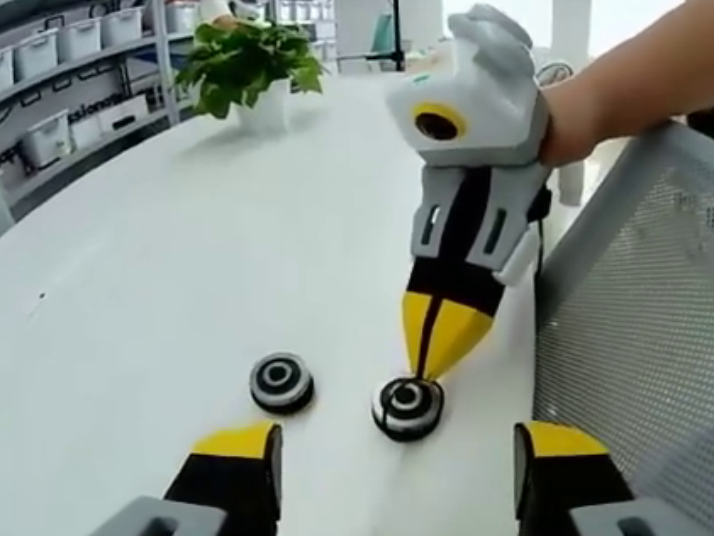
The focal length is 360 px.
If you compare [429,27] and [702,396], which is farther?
[429,27]

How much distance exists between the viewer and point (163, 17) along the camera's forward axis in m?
1.694

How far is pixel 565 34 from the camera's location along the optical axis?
3.712 m

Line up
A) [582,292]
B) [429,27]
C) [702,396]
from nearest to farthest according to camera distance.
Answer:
1. [702,396]
2. [582,292]
3. [429,27]

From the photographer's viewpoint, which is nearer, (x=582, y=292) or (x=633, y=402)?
(x=633, y=402)

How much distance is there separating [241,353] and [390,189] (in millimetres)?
305

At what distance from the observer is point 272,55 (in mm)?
681

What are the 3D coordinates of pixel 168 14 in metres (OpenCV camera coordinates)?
(-1.465, -1.789, 1.857)

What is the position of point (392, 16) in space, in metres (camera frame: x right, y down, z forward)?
(0.145, -1.435, 1.681)

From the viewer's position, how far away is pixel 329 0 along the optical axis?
3.644 metres

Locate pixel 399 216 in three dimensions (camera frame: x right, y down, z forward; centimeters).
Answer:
(4.9, -6.1, 41.8)

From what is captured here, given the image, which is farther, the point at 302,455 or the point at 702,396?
the point at 302,455

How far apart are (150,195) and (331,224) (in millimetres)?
413

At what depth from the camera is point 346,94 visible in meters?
1.148

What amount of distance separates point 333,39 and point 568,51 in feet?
11.022

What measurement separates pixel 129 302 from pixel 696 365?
0.486 metres

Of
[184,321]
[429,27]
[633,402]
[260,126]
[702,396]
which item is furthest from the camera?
[429,27]

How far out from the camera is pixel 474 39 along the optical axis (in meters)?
0.141

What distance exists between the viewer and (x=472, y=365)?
0.239m

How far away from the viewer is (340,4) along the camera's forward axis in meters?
4.178

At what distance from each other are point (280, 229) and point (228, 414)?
24.3 centimetres

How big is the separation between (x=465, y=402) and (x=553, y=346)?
0.117 m

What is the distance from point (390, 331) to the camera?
0.274m
